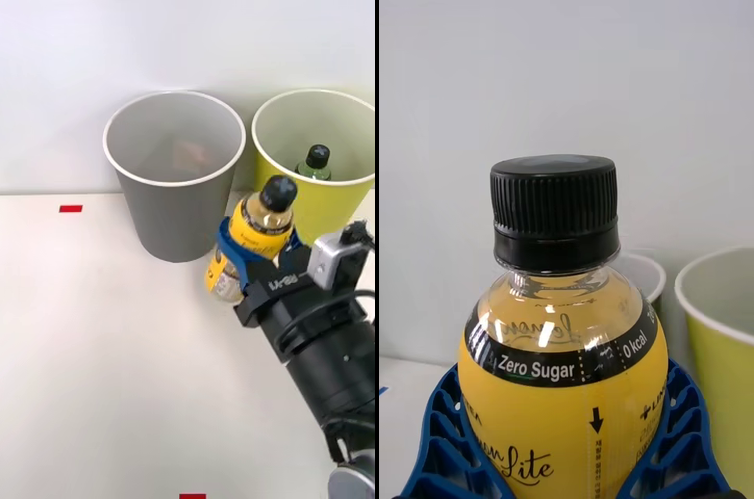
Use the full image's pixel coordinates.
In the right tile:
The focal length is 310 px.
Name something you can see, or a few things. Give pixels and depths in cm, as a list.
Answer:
- yellow bottle (562, 375): 8.2 cm

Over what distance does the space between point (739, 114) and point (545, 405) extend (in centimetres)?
33.4

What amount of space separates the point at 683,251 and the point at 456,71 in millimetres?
365

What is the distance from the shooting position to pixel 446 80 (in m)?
0.397

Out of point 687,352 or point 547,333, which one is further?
point 687,352

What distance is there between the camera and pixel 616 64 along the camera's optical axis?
32.9cm

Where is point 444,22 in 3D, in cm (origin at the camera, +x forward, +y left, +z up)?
(37.2, 14.8, 27.9)

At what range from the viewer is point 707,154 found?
32.3cm

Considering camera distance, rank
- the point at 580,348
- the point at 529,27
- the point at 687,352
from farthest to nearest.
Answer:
the point at 687,352
the point at 529,27
the point at 580,348

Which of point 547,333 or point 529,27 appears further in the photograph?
point 529,27

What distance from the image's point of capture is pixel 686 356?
16.50 inches

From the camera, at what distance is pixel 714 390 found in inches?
10.05

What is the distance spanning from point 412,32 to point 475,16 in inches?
3.75

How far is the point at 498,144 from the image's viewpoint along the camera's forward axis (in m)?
0.405

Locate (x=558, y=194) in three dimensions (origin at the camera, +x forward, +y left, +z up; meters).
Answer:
(0.080, 0.002, 0.014)

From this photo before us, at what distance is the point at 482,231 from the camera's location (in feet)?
1.526

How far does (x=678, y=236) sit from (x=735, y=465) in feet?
0.757

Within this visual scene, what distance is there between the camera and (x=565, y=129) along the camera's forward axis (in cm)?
37.1
